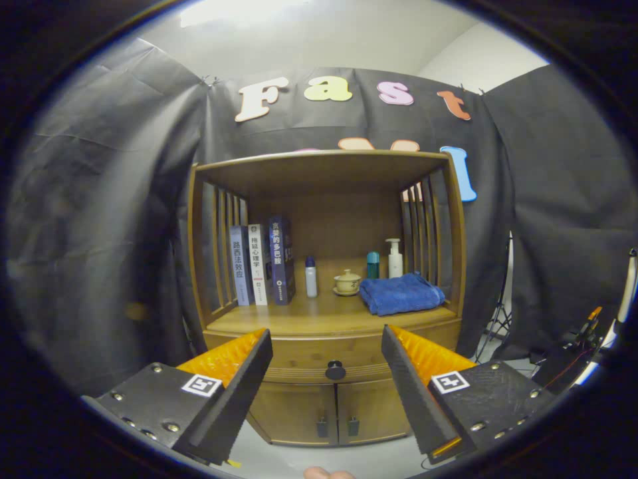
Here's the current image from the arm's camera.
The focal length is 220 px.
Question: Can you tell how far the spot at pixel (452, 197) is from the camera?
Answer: 39.8cm

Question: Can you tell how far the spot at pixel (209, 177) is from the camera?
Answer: 46.5cm

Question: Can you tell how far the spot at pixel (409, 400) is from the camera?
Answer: 6.7cm

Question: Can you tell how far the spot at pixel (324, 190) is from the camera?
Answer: 70.8cm

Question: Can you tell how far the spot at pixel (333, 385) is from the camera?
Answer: 36.7cm

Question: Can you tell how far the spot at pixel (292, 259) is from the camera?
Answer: 73.1cm

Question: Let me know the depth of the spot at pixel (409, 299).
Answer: 43.8cm

